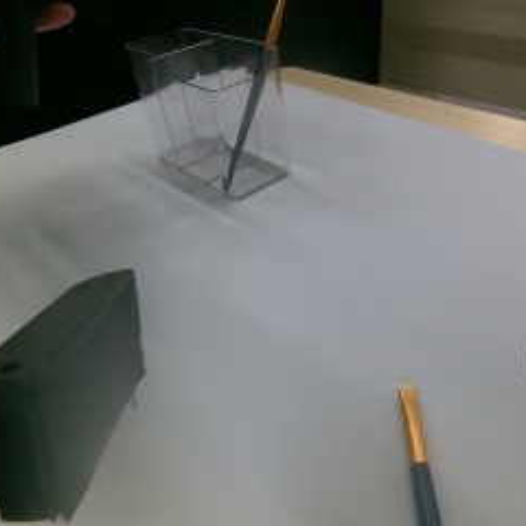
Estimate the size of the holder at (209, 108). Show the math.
True size ~ 14.0 cm
Edge pixels: (196, 29), (238, 197)
Size in pixels = sqrt((238 - 196)**2 + (197 - 29)**2) = 173 px
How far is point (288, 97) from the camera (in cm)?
52.7
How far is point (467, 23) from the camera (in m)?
1.371
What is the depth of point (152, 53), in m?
0.353
